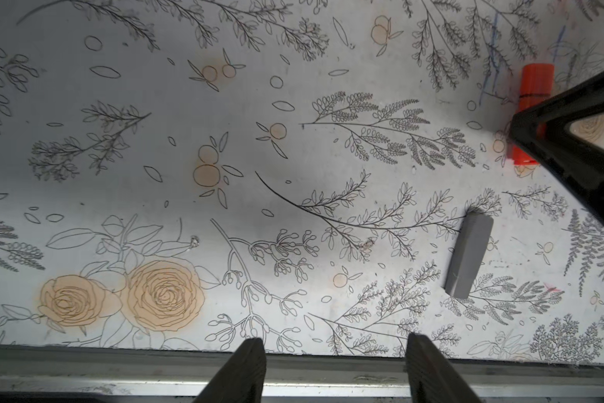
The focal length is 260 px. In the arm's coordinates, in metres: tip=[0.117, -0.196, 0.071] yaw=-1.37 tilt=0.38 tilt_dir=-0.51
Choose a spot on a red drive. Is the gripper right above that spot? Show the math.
Red drive: pixel (538, 74)
Where the gripper would land: (302, 268)
Gap right in the image ~ 0.146 m
Gap up in the image ~ 0.107 m
Image right, in the arm's axes = (cos(yaw), sin(yaw)) = (cos(-1.37), sin(-1.37)) = (0.199, -0.980)
Image up, in the arm's axes = (-sin(yaw), cos(yaw)) = (0.980, 0.199)
Move = gap right * image right + gap up * image up = 0.146 * (0.199, -0.980) + 0.107 * (0.980, 0.199) = (0.134, -0.122) m
Target = tip + move = (0.117, -0.196) + (0.134, -0.122) = (0.251, -0.318) m
Distance to move = sqrt(0.134**2 + (-0.122)**2) = 0.181 m
Lined up (within 0.02 m)? 0.181 >= 0.02, so no
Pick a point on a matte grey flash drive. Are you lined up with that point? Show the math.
Matte grey flash drive: pixel (474, 234)
Where the gripper would land: (302, 268)
Gap right in the image ~ 0.112 m
Gap up in the image ~ 0.013 m
Image right, in the arm's axes = (cos(yaw), sin(yaw)) = (cos(-1.37), sin(-1.37)) = (0.199, -0.980)
Image up, in the arm's axes = (-sin(yaw), cos(yaw)) = (0.980, 0.199)
Move = gap right * image right + gap up * image up = 0.112 * (0.199, -0.980) + 0.013 * (0.980, 0.199) = (0.035, -0.107) m
Target = tip + move = (0.117, -0.196) + (0.035, -0.107) = (0.152, -0.303) m
Distance to move = sqrt(0.035**2 + (-0.107)**2) = 0.113 m
Lined up (within 0.02 m)? 0.113 >= 0.02, so no
